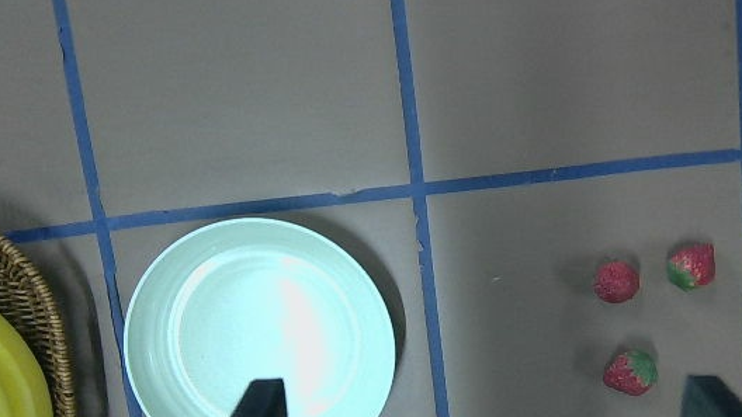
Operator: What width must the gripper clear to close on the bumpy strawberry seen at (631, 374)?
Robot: It's about 3.5 centimeters across.
